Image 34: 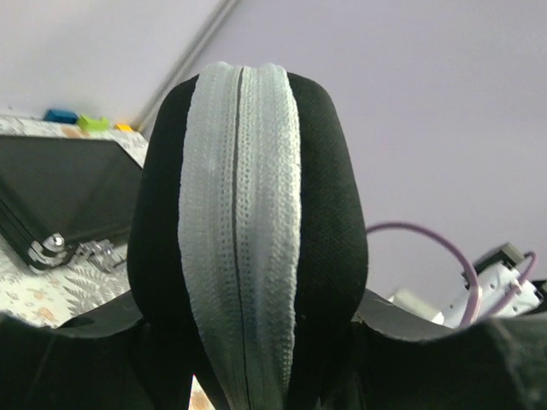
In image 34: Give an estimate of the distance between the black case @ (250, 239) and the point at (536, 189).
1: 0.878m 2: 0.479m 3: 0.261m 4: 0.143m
1

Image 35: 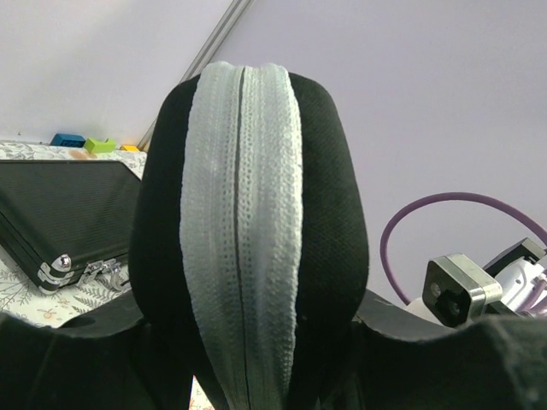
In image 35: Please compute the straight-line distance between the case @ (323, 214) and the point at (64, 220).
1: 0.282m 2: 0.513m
2

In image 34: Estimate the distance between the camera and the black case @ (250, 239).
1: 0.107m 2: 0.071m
2

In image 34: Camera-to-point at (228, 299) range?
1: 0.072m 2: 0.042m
1

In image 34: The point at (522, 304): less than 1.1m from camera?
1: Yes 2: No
1

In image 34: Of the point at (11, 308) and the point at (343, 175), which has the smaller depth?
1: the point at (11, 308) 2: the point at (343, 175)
2

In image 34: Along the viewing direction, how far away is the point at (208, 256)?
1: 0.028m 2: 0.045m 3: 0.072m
3

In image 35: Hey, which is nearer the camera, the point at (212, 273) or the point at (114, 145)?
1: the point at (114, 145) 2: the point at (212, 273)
2

